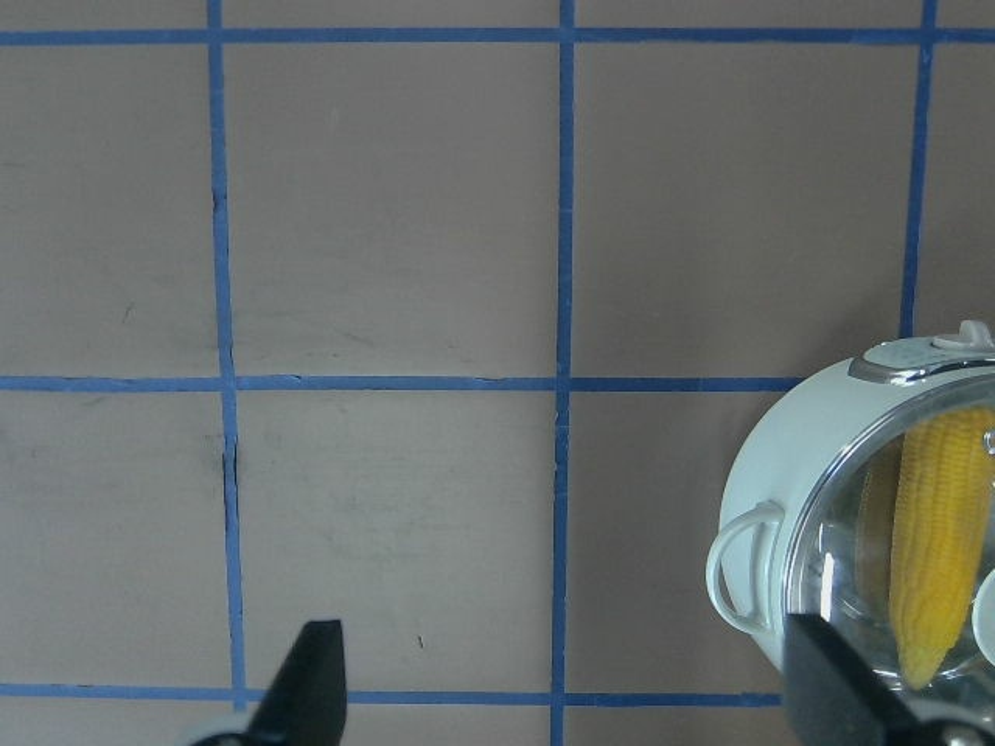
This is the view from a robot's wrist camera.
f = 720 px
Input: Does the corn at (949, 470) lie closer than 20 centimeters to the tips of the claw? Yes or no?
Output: No.
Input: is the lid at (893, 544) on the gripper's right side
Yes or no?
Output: Yes.
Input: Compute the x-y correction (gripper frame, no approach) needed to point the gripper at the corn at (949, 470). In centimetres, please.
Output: 25.2 centimeters right, 2.6 centimeters down.
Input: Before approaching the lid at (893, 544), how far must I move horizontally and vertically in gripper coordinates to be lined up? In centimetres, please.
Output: 23.7 centimeters right, 8.2 centimeters down.
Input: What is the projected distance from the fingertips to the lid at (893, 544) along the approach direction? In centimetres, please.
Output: 29.0 centimeters.
